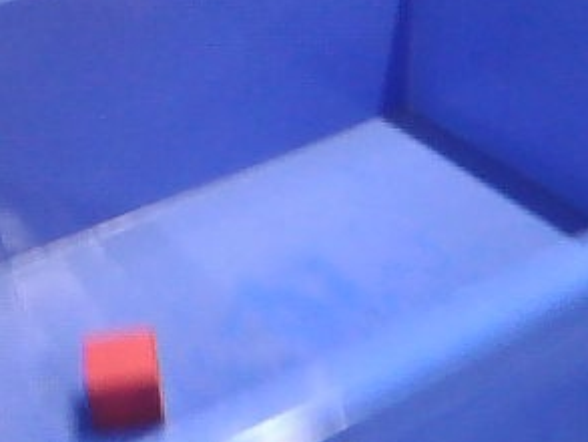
1. Can you tell whether the red block is broader than 2cm?
Yes.
2. Checking: how far is the red block from my camera right now in centimeters?
Looks like 45.8cm.
